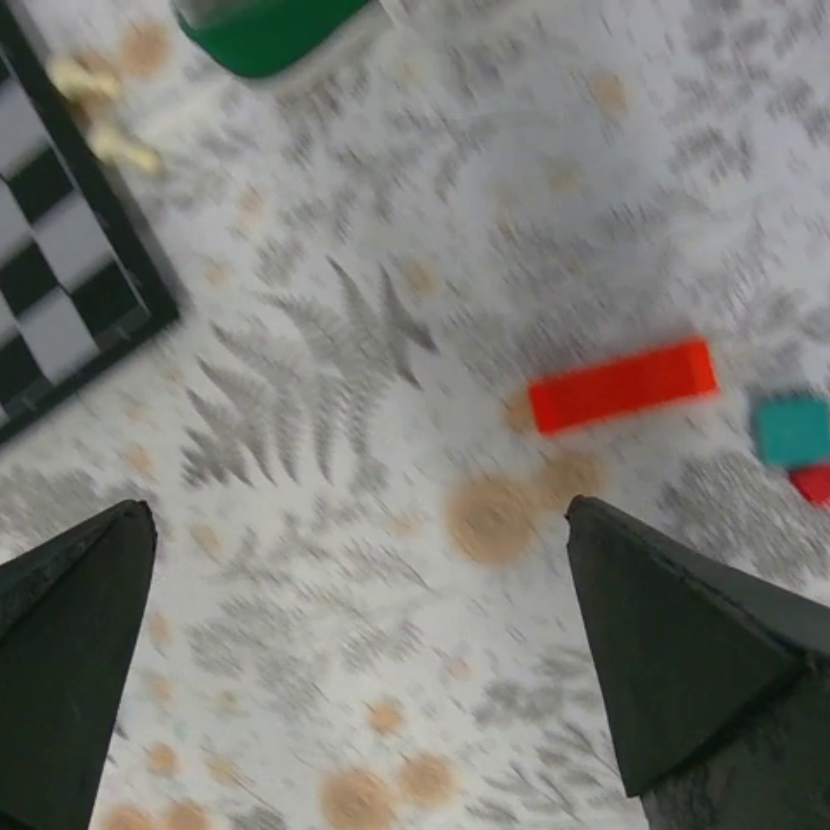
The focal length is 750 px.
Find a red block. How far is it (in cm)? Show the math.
Pixel: (618, 388)
Opposite edges: (533, 409), (712, 362)
Size in the image = √((712 − 533)² + (409 − 362)²) = 185 px
Actual size ≈ 7.5 cm
Depth = focal length × actual size / size in the image = 750 × 7.5 / 185 = 30.4 cm
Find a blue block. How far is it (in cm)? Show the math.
Pixel: (791, 436)
Opposite edges: (788, 398), (797, 468)
Size in the image = √((797 − 788)² + (468 − 398)²) = 71 px
Actual size ≈ 2.9 cm
Depth = focal length × actual size / size in the image = 750 × 2.9 / 71 = 30.6 cm
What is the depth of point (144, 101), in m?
0.39
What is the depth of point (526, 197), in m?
0.34
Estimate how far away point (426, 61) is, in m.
0.35
